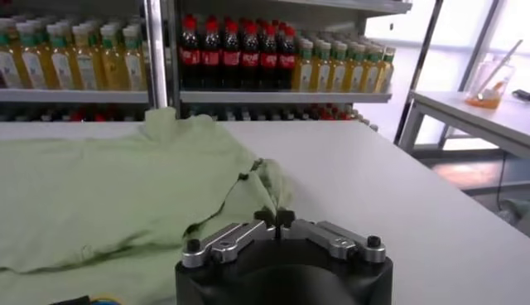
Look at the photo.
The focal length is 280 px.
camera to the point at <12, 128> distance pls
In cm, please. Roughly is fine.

47 cm, roughly.

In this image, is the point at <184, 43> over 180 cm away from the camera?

no

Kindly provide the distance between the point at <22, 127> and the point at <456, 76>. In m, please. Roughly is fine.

They're about 2.39 m apart.

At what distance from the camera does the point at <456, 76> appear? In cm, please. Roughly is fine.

Looks like 197 cm.

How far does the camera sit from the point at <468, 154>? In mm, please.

2408 mm or so.

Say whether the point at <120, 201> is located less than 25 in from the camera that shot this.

yes

